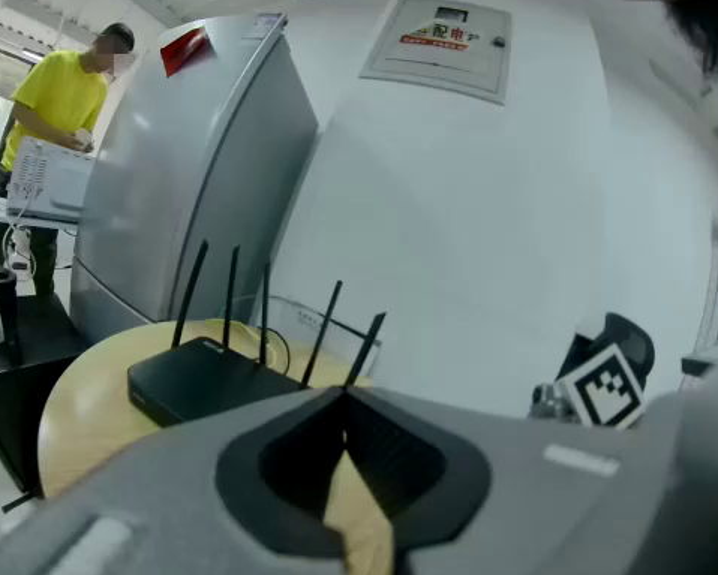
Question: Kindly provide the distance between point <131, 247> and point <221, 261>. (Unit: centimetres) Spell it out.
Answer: Twenty-five centimetres

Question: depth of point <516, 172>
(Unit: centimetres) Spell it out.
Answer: Fifty-one centimetres

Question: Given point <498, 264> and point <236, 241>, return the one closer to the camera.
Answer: Point <498, 264>

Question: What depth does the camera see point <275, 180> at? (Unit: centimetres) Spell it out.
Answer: Seventy-one centimetres

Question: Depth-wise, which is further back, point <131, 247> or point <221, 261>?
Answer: Point <221, 261>

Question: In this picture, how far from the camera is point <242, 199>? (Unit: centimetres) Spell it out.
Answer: Fifty-seven centimetres

